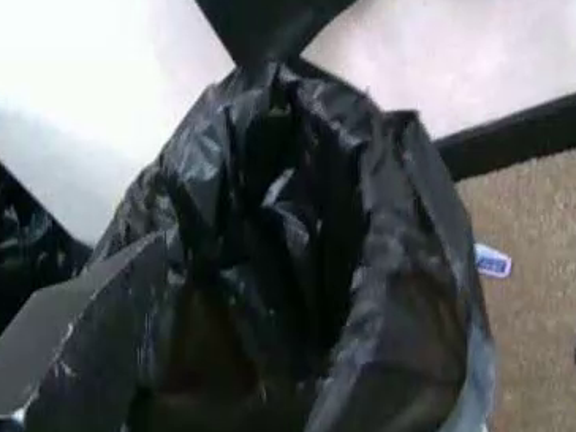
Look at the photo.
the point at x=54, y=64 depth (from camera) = 644 mm
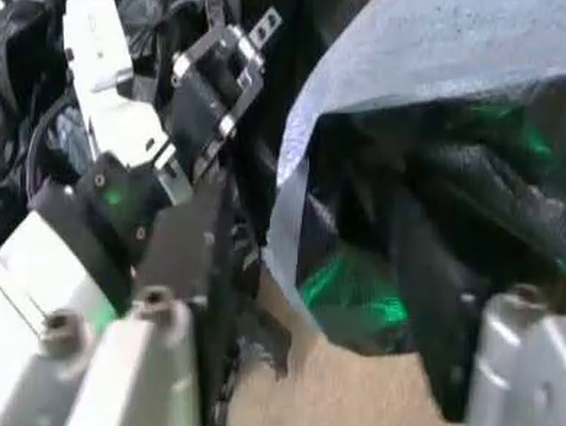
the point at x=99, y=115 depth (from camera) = 244 mm
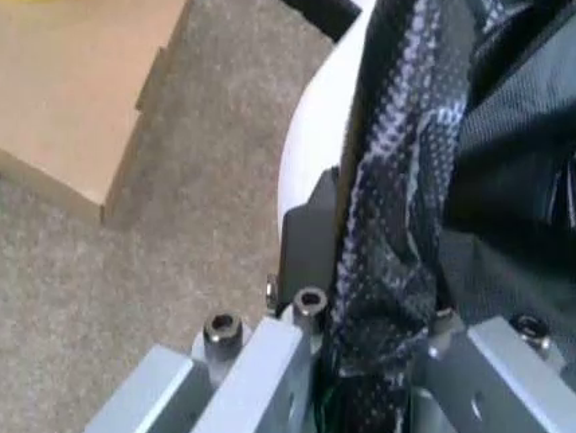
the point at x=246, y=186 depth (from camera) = 444 mm
